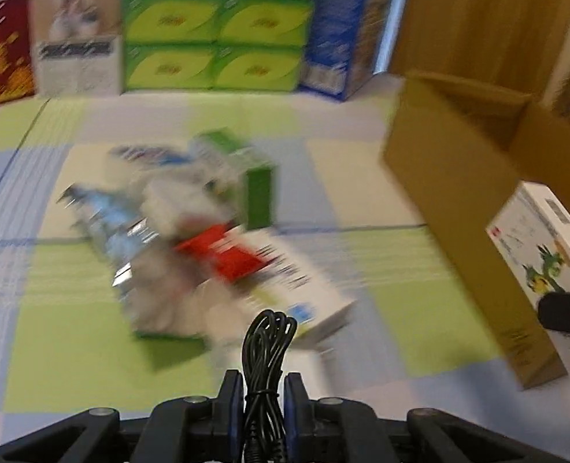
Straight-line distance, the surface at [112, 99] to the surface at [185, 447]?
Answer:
Around 0.581 meters, point to point.
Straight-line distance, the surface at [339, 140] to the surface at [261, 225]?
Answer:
Around 0.246 meters, point to point.
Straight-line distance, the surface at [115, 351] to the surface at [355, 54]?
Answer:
Around 0.534 meters, point to point.
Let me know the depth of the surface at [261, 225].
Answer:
It's roughly 0.363 meters from the lens.
